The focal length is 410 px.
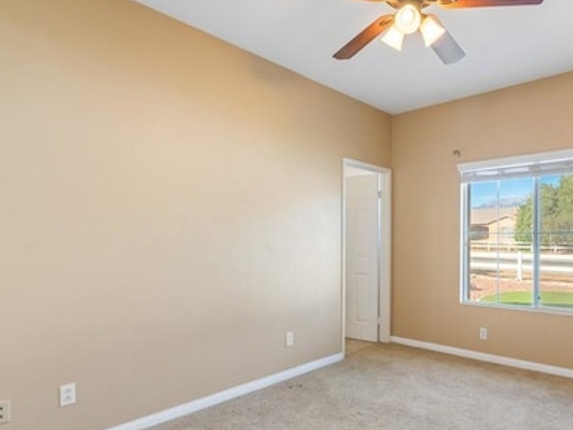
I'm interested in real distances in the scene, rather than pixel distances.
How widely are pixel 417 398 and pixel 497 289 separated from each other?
153cm

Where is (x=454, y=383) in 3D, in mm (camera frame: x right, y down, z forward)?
(1417, 1421, 3205)

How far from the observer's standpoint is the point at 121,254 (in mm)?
2773

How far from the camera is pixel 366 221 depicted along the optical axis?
4.88 meters

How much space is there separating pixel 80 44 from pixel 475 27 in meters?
2.49

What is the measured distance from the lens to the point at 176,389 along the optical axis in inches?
117

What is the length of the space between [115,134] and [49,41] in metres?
0.56

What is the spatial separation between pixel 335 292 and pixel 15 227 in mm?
2570

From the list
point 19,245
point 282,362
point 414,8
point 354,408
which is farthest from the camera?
point 282,362

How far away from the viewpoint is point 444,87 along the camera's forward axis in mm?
3847

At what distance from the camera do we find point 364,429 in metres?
2.54

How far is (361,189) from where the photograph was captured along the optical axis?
4.96 m

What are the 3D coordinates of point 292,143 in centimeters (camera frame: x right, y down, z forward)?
(9, -63, 375)

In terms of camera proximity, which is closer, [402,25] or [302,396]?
[402,25]

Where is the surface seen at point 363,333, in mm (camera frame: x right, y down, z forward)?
(954, 1444, 4848)

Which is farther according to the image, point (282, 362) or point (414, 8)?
point (282, 362)

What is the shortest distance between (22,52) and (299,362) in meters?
2.93

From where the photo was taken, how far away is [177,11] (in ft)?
9.68

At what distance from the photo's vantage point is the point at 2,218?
7.85 ft

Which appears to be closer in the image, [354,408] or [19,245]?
[19,245]

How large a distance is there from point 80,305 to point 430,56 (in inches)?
119

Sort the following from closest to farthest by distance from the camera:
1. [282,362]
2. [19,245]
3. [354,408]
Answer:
[19,245] → [354,408] → [282,362]

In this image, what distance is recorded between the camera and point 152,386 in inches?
113
